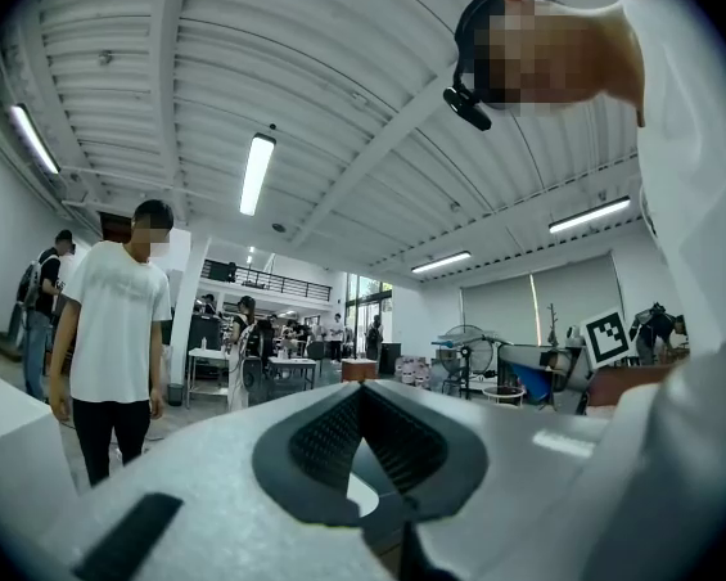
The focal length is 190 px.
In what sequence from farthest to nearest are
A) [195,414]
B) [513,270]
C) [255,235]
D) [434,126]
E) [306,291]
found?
[306,291] > [513,270] > [255,235] > [195,414] > [434,126]

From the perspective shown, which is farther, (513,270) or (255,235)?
(513,270)

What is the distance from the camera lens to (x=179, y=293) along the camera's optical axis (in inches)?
90.11

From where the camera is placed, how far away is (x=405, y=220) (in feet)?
9.036

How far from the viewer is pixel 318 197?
232.5 cm

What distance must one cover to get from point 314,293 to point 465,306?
433.4cm

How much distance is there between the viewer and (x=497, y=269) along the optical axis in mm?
3848

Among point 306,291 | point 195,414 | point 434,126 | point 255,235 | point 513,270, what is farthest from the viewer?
point 306,291

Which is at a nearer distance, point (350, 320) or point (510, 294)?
point (510, 294)

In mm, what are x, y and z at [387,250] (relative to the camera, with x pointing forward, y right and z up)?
(3722, 479, 790)

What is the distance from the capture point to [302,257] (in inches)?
143.38

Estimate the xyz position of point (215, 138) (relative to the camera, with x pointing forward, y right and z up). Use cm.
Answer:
(132.1, -145.1, 152.9)

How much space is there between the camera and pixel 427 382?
409.7cm

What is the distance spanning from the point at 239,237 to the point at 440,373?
4.871 meters

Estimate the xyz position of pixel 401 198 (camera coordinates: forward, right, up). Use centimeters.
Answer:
(229.1, 49.2, 115.7)

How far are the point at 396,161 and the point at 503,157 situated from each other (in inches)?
43.53

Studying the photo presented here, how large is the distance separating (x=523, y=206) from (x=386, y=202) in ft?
6.000

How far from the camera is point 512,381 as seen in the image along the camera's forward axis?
9.264 ft

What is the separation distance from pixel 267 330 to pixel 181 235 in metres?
2.701

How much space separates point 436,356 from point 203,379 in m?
4.834

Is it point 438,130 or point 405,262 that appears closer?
point 438,130

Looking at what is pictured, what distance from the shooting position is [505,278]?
373.8cm

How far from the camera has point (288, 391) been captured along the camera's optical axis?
2.965 meters
